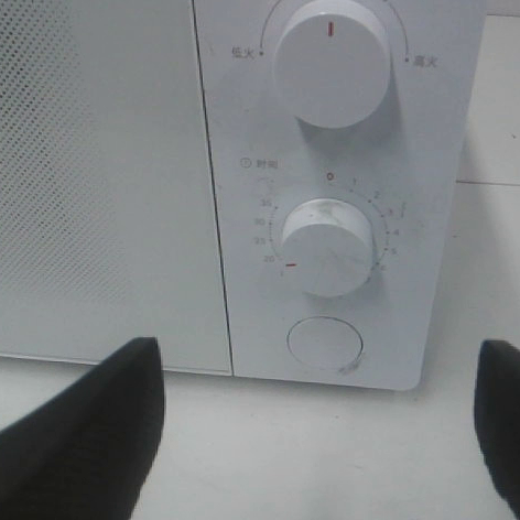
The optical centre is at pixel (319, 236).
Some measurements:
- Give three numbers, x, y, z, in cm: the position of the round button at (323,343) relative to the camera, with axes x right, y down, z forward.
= [0.2, 5.2, 26.2]
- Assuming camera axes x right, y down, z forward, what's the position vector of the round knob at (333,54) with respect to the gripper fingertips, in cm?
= [0.4, -8.6, 4.8]
